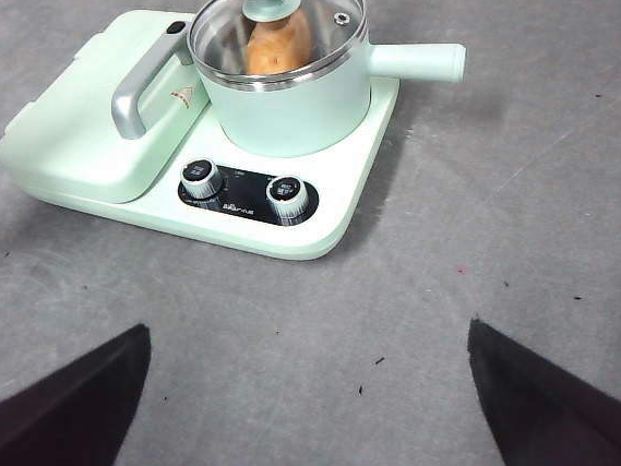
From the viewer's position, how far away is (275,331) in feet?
1.364

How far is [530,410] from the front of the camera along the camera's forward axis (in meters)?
0.094

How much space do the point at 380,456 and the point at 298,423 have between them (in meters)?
0.063

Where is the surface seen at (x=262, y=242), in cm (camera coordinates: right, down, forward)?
(-4.0, 0.8, 40.9)

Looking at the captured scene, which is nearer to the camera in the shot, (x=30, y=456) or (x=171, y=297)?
(x=30, y=456)

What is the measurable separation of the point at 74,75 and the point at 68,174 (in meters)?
0.141

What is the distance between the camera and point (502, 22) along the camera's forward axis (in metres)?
0.604

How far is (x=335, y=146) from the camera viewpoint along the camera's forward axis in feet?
1.480

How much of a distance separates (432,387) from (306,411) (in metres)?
0.096

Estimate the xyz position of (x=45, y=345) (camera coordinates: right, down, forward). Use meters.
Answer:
(-0.236, 0.100, 0.443)

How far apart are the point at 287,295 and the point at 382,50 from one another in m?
0.227

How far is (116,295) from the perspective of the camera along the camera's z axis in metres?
0.461

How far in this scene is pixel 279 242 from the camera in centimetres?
40.2

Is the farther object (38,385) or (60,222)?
(60,222)

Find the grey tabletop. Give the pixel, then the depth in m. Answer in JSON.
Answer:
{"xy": [518, 234], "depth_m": 0.432}

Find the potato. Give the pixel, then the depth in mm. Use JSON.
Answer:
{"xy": [276, 47], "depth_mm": 417}

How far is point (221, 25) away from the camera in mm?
438

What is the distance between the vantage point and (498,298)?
402 millimetres

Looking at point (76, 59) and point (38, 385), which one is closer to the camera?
point (38, 385)
